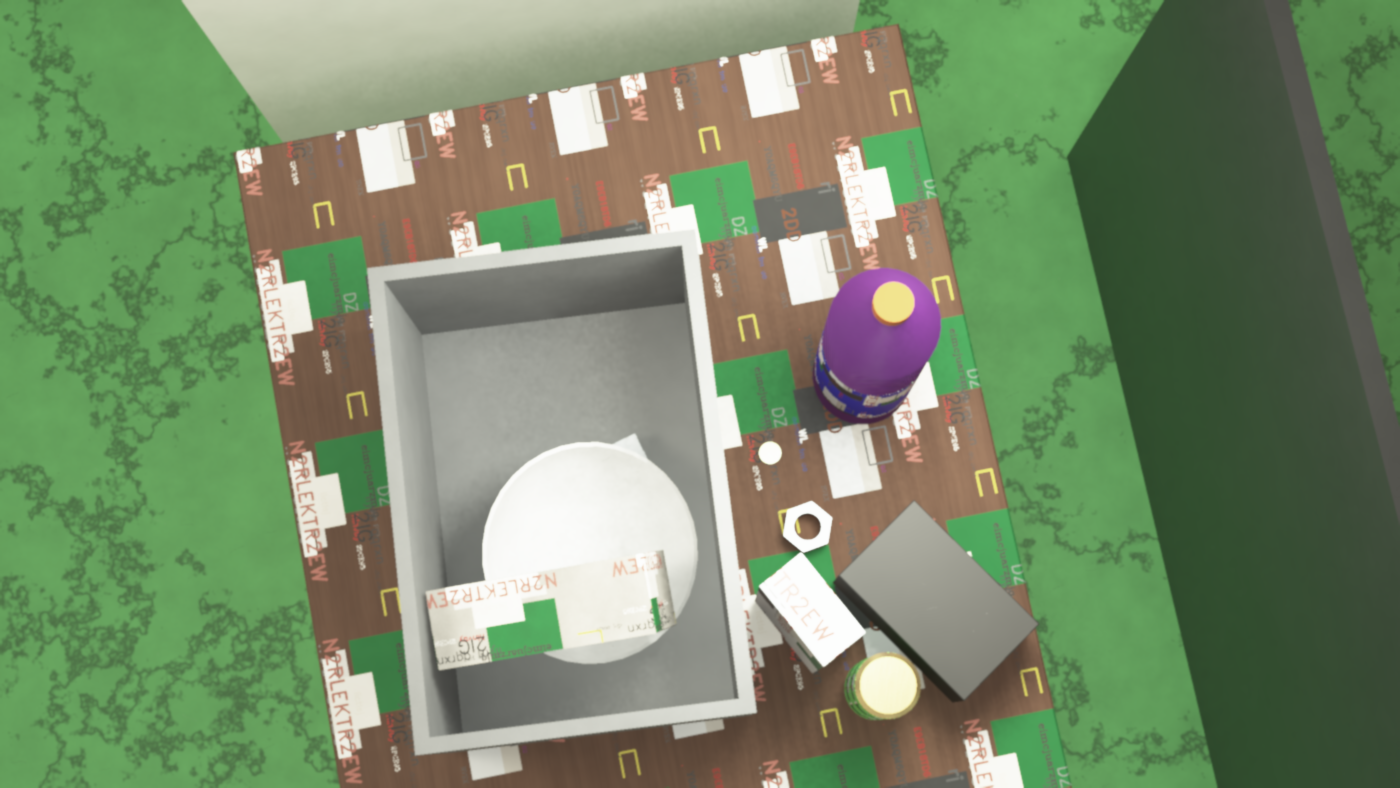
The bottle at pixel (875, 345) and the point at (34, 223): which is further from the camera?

The point at (34, 223).

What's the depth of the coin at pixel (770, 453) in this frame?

1.79 meters.

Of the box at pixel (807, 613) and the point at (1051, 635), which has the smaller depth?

The box at pixel (807, 613).

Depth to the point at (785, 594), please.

1.60 meters.

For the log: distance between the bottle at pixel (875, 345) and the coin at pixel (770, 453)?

0.28 meters.

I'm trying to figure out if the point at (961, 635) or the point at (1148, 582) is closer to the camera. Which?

The point at (961, 635).

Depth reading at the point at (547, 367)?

1.80 meters.

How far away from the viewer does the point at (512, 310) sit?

1.76 meters.

